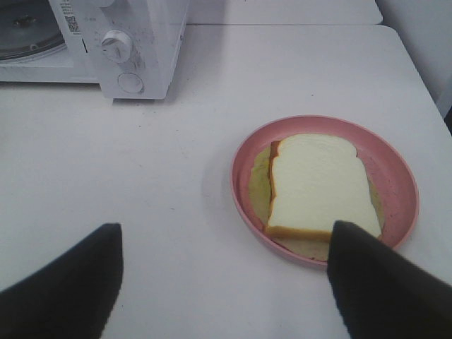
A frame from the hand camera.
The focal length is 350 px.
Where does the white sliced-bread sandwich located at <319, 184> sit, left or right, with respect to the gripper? Right.
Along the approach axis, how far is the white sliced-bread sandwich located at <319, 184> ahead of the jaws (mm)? 233 mm.
